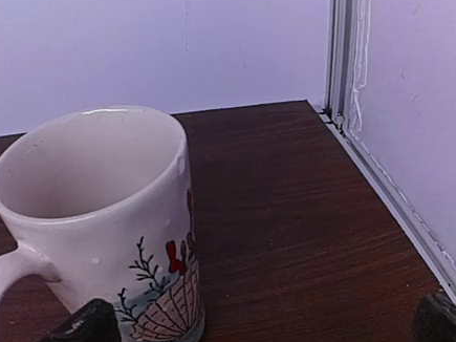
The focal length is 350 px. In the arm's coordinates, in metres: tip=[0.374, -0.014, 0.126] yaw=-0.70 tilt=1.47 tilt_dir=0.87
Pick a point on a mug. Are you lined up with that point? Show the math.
Mug: at (91, 195)
Spot straight below the gripper: below the picture
Offset right in the picture ≈ -0.098 m
Offset up in the picture ≈ 0.090 m
Picture right, in the arm's axes = (cos(yaw), sin(yaw)) = (cos(-0.70), sin(-0.70)) = (0.765, -0.644)
Picture up, in the arm's axes = (-sin(yaw), cos(yaw)) = (0.644, 0.765)
Move = offset right · picture right + offset up · picture up = -0.098 · (0.765, -0.644) + 0.090 · (0.644, 0.765) = (-0.017, 0.132) m
New position = tip + move = (0.374, -0.014) + (-0.017, 0.132) = (0.357, 0.118) m
Length of the move = √((-0.017)² + 0.132²) = 0.133 m
Lined up (within 0.02 m)? 0.133 ≥ 0.02, so no
